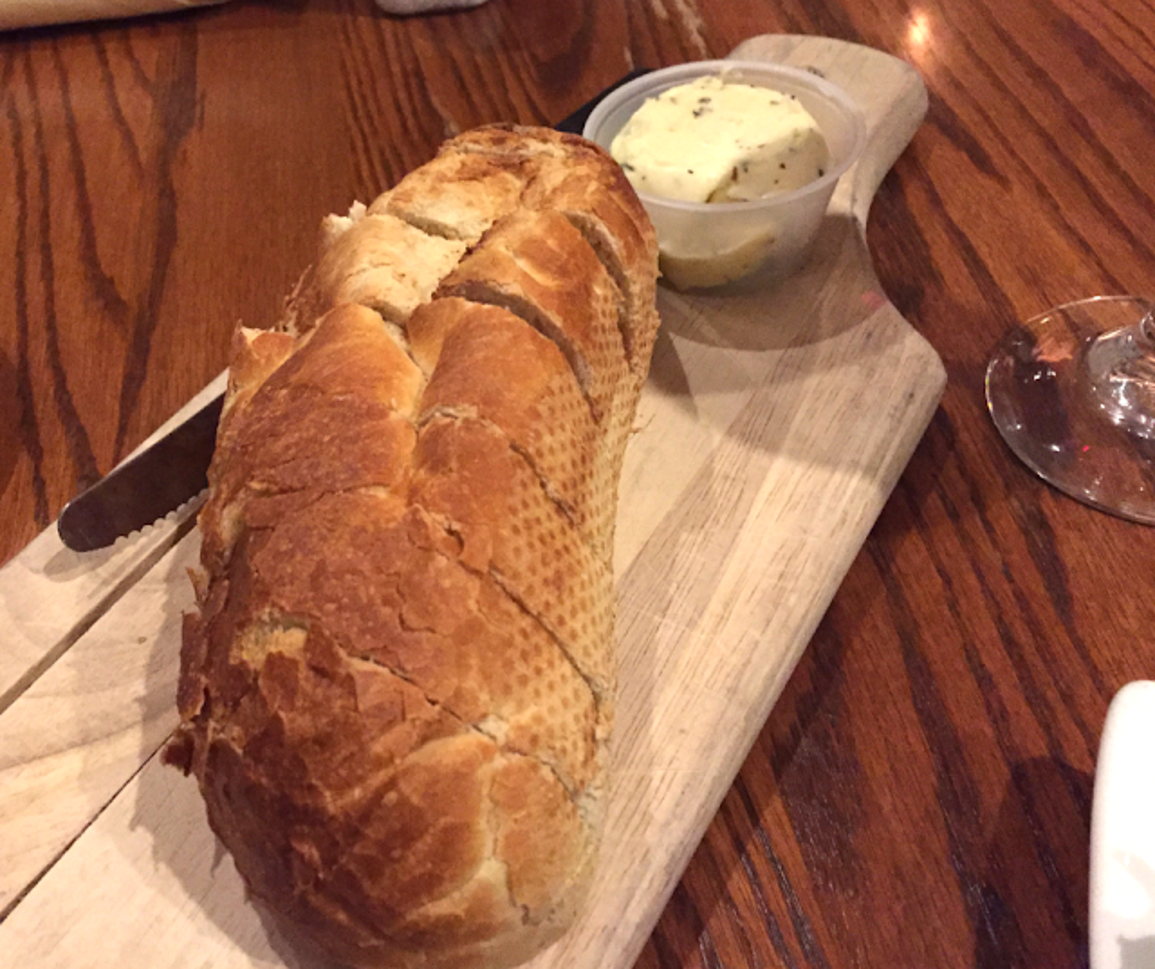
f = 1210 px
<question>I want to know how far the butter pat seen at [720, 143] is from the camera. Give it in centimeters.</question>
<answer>30.0</answer>
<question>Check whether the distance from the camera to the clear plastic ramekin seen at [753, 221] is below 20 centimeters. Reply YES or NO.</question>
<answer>NO.</answer>
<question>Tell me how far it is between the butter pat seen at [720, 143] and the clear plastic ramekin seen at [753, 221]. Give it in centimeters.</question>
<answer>2.3</answer>
